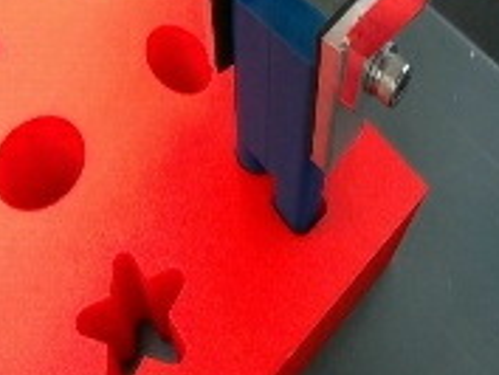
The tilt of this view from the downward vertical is 34°.
